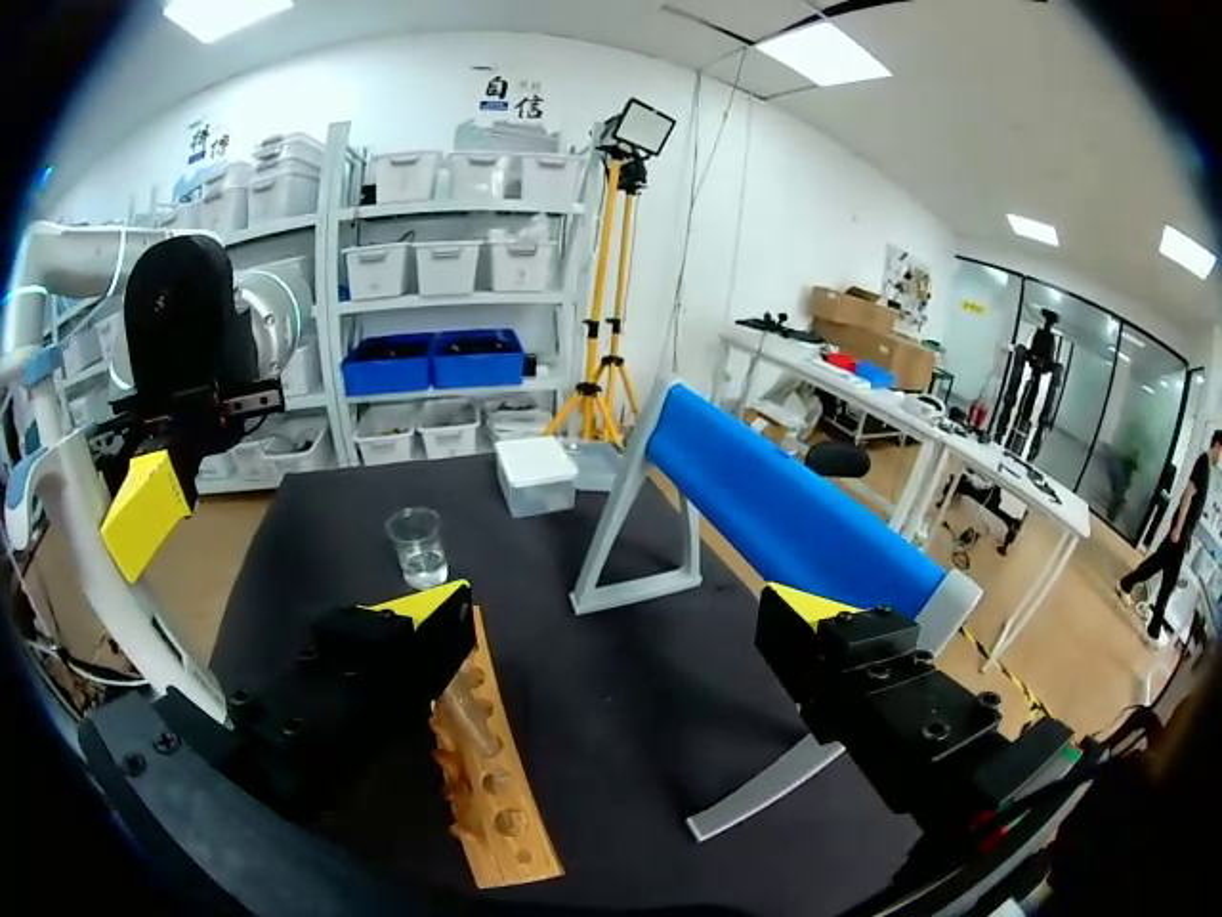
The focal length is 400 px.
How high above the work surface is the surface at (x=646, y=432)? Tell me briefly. Its height is 22.0 cm.
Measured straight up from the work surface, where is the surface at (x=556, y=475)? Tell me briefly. It's 5.9 cm up.
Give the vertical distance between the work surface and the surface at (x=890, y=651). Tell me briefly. It's 30.4 cm up.
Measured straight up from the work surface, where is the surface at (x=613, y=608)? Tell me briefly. Its height is 0.0 cm.
